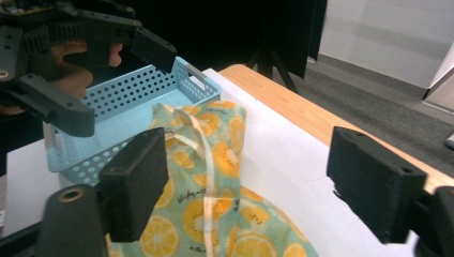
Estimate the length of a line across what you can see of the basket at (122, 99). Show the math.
Real size ≈ 31.2 cm
Edge pixels: (48, 166), (193, 66)
Size in pixels = sqrt((193 - 48)^2 + (166 - 66)^2) = 176 px
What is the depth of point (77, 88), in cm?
20.3
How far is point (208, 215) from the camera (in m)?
0.223
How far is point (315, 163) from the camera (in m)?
0.373
